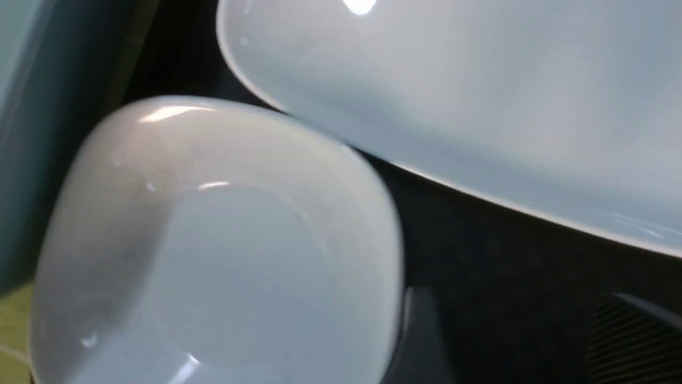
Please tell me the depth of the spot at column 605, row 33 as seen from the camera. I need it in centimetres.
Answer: Around 17.2 centimetres.
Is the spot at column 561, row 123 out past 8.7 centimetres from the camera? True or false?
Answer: True.
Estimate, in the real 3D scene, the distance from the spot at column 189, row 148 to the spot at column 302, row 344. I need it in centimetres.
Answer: Around 8.0 centimetres.
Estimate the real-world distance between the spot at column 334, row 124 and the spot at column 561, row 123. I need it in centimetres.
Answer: Around 8.0 centimetres.
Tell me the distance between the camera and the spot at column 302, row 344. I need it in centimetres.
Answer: Around 17.3 centimetres.
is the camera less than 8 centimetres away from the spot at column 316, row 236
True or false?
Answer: False.
